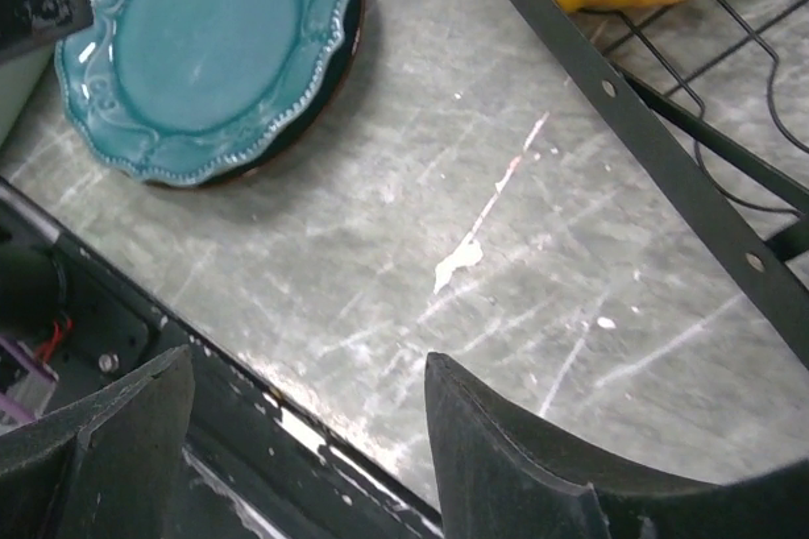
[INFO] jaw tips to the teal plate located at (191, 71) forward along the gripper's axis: 10 in
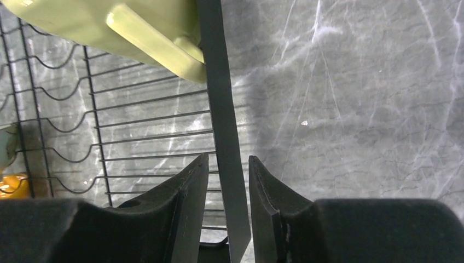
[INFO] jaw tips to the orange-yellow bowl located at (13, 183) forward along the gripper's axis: 2 in
